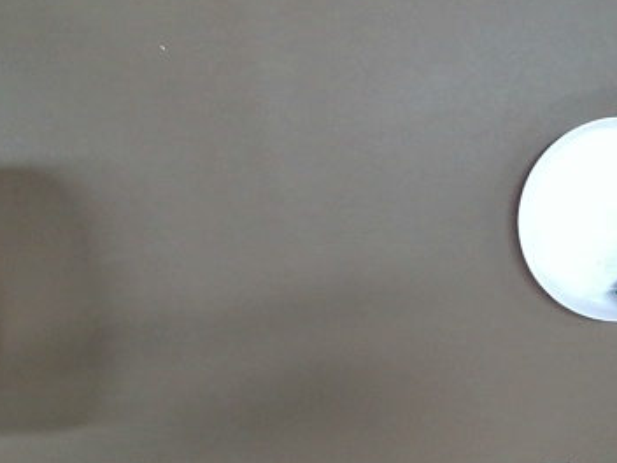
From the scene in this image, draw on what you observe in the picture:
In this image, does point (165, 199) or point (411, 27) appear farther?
point (165, 199)

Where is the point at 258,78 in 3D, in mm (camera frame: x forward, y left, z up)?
(628, 44, 140)

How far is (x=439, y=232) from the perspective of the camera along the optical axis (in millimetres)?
620

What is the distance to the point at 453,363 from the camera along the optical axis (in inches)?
24.78

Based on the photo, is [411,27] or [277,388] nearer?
[411,27]

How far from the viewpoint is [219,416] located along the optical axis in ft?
2.172

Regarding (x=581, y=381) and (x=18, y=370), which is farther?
(x=18, y=370)

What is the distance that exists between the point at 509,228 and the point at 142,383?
377mm

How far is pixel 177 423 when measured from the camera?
0.668m

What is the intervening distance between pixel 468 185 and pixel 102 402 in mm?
406

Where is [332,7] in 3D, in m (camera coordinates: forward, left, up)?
(0.614, -0.022, 0.202)

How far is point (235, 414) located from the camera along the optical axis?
66.0 cm

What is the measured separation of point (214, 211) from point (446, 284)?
226mm

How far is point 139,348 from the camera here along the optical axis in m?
0.666

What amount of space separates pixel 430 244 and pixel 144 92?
0.977 ft

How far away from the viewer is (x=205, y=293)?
65.3cm

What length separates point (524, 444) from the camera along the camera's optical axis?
24.71 inches

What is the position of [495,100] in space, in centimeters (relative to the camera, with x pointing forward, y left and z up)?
(60.4, -17.0, 11.9)

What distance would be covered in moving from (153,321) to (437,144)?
12.38 inches

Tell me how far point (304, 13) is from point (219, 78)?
0.097 meters

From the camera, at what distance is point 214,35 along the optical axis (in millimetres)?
630
